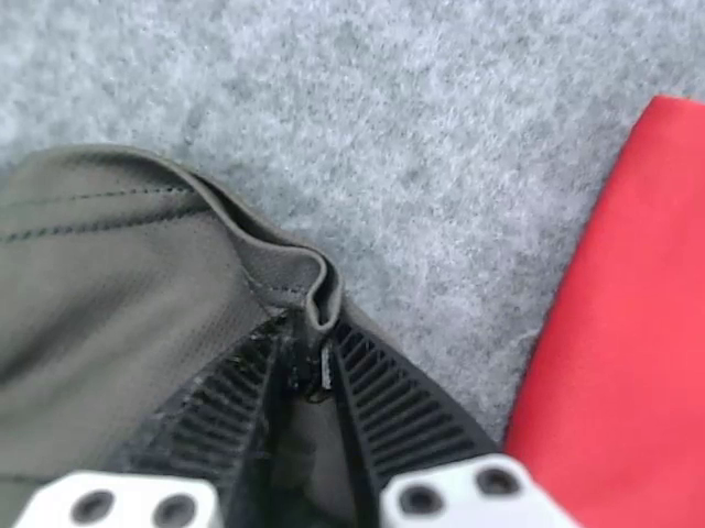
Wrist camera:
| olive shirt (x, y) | (110, 274) |
